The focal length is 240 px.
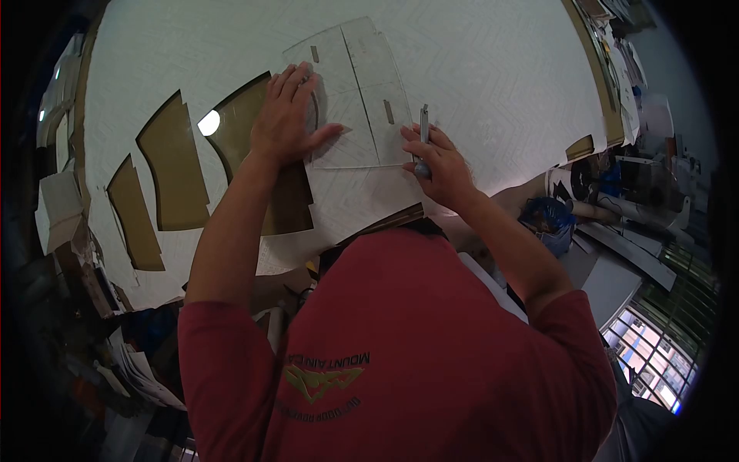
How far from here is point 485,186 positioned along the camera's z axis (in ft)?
1.293

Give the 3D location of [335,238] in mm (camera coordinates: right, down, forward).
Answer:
(-50, 22, 391)

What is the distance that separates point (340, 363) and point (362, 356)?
22 millimetres

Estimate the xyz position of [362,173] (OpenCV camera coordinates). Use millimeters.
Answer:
(-5, -82, 374)

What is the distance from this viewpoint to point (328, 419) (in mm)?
135

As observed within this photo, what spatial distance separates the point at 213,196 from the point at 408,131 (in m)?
0.350

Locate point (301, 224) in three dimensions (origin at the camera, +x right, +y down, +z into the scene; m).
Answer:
(-0.108, -0.001, 0.386)

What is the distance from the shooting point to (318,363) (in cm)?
18.7

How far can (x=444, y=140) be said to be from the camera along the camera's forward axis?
335mm

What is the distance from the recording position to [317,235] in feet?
1.280

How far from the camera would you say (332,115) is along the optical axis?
1.118 feet

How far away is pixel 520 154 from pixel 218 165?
571 mm

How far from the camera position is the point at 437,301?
0.229 metres

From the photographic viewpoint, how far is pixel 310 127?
34.6 centimetres

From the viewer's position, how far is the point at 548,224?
130.3 centimetres

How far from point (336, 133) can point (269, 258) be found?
0.241 meters
